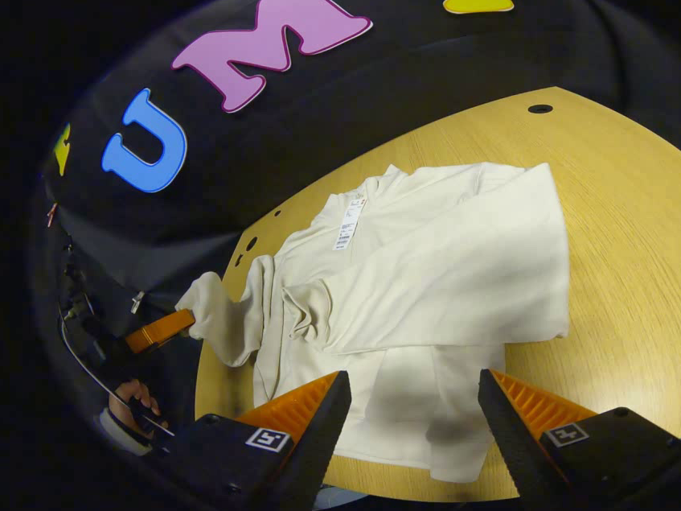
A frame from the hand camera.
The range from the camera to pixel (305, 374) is 12.0 inches.
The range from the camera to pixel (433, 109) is 19.4 inches.
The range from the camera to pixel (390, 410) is 7.7 inches.
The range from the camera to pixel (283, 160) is 25.1 inches.
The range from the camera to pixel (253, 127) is 20.5 inches.
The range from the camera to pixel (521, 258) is 7.5 inches.
